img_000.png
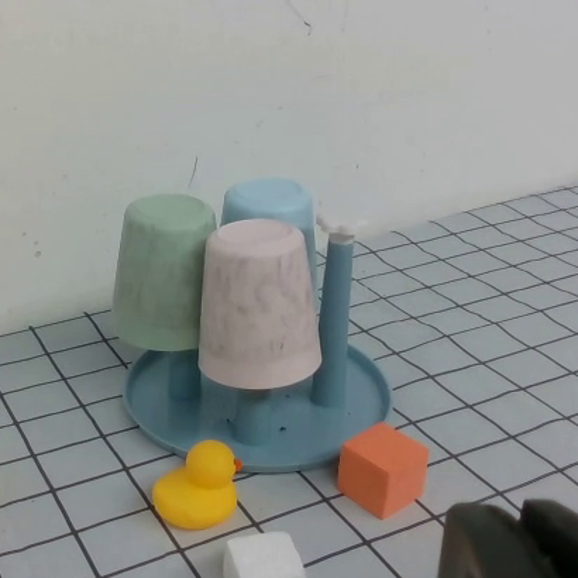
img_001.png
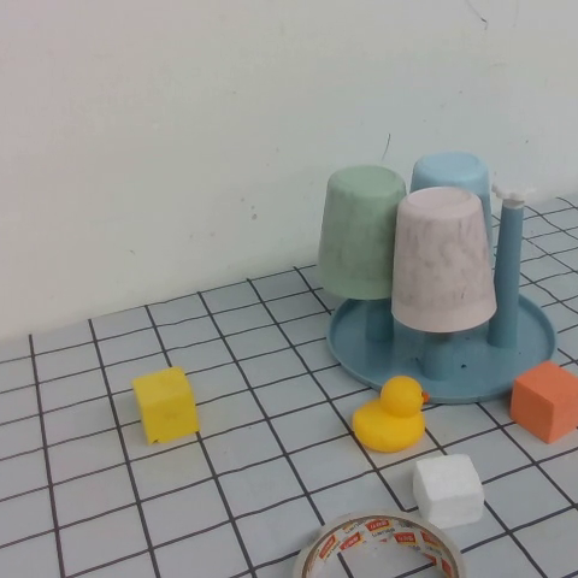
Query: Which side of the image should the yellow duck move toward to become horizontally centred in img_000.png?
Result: Right
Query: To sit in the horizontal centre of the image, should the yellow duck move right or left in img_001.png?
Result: Left
